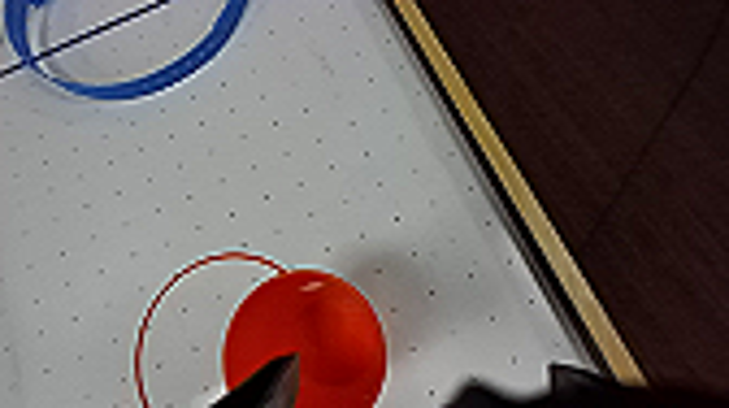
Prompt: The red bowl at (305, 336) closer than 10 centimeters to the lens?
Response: No

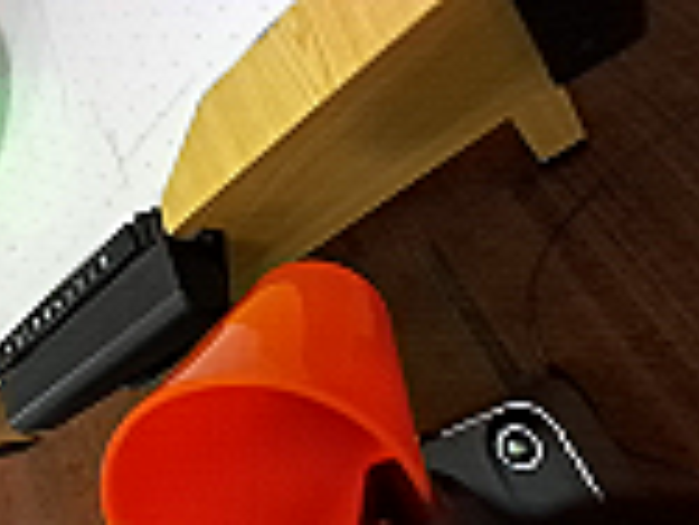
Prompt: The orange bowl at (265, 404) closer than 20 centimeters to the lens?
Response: Yes

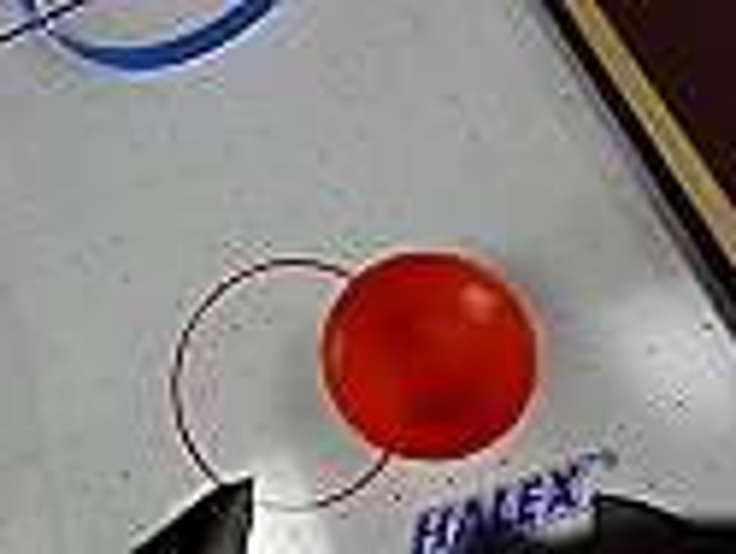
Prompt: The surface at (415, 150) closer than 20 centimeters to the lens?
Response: No

